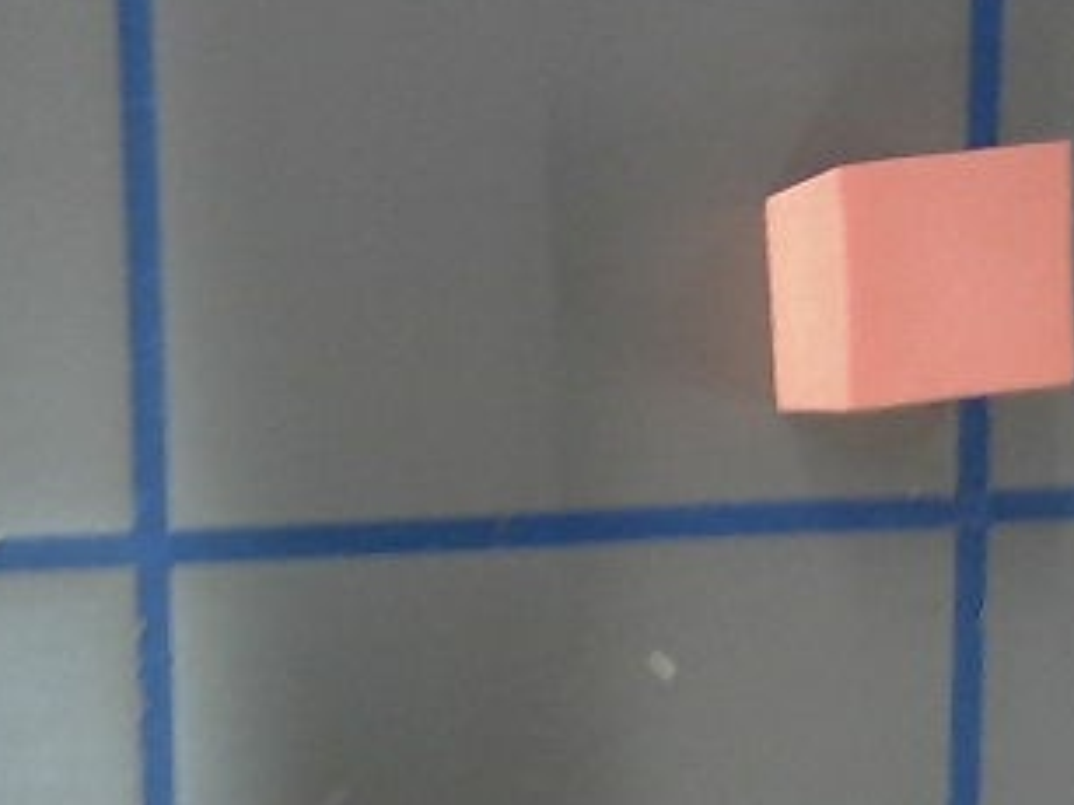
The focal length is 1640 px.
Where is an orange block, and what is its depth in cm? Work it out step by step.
Location: (925, 271)
Opposite edges: (772, 293), (1072, 265)
Apparent size = √((1072 - 772)² + (293 - 265)²) = 301 px
Real size ≈ 7.9 cm
Depth = focal length · real size / apparent size = 1640 · 7.9 / 301 = 43.0 cm
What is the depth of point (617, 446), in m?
0.474
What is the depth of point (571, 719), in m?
0.481
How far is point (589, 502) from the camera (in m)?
0.475
